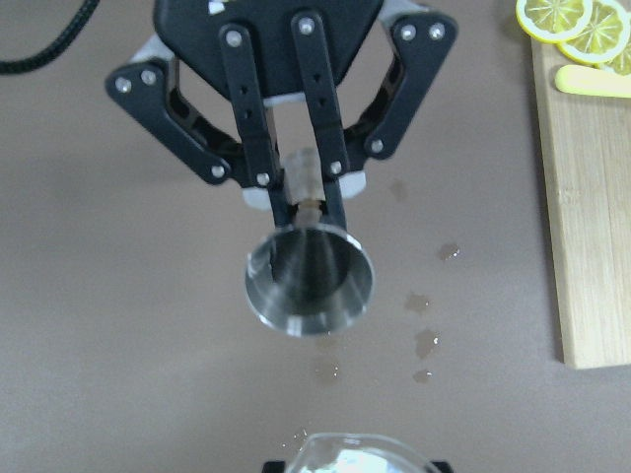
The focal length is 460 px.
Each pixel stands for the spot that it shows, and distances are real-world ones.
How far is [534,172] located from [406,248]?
12.8cm

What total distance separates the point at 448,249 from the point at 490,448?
17.4cm

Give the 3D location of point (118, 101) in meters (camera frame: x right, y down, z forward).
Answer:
(-0.074, -0.050, 0.171)

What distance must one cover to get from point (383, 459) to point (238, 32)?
360mm

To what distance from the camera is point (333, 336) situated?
391 mm

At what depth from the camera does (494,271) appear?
39.0 centimetres

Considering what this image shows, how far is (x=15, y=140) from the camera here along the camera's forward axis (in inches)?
15.59

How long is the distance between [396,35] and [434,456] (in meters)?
0.35

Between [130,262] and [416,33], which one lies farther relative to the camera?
[130,262]

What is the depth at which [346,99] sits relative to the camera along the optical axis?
393 millimetres

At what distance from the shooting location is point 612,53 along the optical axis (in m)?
0.36

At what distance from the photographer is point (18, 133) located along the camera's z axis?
396 millimetres

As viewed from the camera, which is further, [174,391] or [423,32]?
[174,391]

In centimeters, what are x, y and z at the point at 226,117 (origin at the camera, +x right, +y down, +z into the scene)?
(-7.8, -10.1, 39.4)

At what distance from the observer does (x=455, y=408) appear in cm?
38.9

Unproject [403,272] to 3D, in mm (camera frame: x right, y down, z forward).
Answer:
(75, 32, 391)

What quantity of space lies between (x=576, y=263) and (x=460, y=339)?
4.42 inches

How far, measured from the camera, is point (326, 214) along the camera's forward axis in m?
0.20

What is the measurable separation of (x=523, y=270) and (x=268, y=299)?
0.946 ft

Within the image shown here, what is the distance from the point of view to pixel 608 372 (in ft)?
1.27
